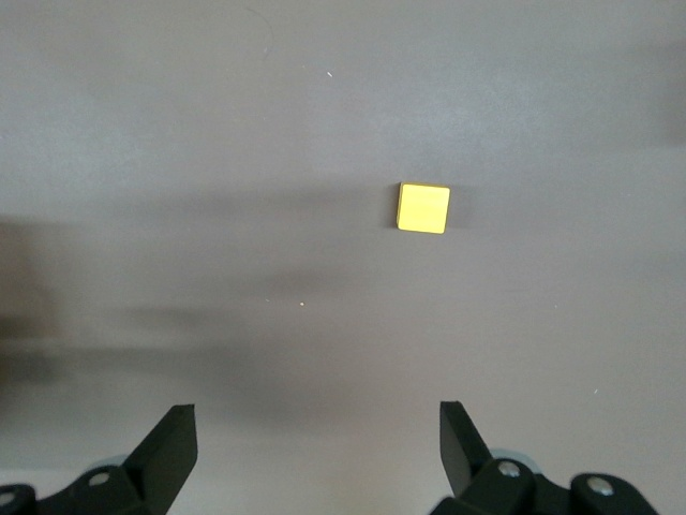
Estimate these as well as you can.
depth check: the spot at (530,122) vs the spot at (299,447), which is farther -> The spot at (299,447), by depth.
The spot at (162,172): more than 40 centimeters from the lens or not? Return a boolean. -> True
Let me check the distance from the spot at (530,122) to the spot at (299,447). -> 51.0 centimeters
